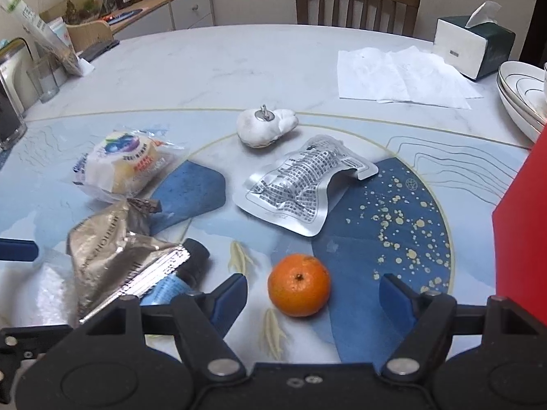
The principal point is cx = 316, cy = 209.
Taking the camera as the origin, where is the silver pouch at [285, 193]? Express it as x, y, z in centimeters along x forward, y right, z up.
(22.5, -2.1, 1.1)

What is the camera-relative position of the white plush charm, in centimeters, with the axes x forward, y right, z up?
(25.8, -4.7, 7.1)

